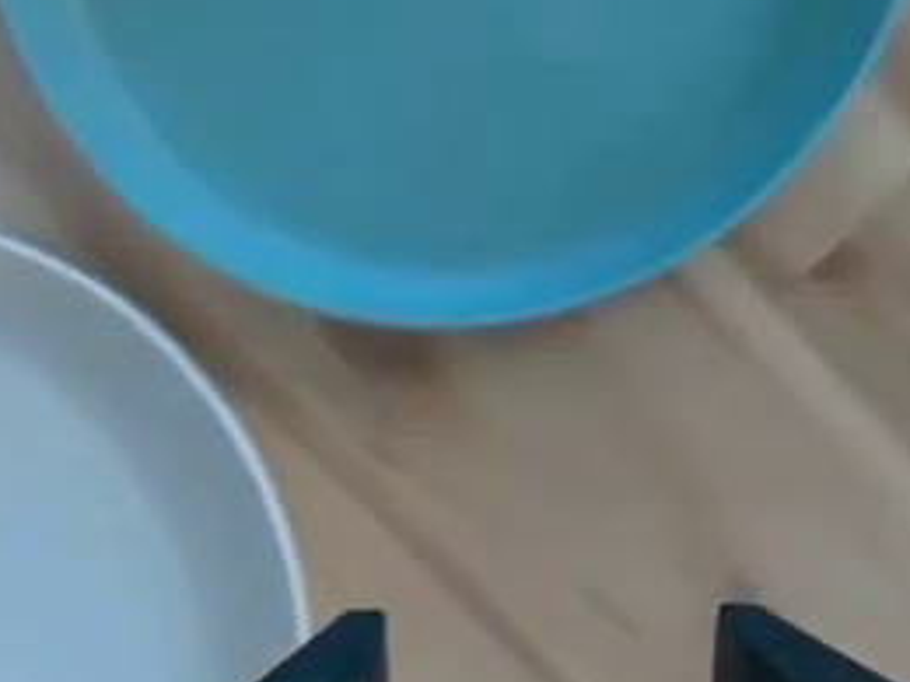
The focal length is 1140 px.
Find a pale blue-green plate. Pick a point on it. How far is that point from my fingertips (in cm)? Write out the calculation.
Where the fingertips would meet: at (559, 655), depth ≈ 10.9 cm
Pale blue-green plate: at (442, 64), depth ≈ 24.0 cm
Forward = object depth - fingertip depth = 24.0 - 10.9 = 13.1 cm
Right of the fingertips ≈ -1.2 cm
Down from the fingertips ≈ -10.3 cm
Total distance = sqrt(forward^2 + right^2 + down^2) = sqrt(13.1^2 + (-1.2)^2 + (-10.3)^2) = 16.7 cm
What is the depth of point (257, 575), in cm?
25.1
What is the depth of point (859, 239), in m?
0.24
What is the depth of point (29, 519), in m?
0.26
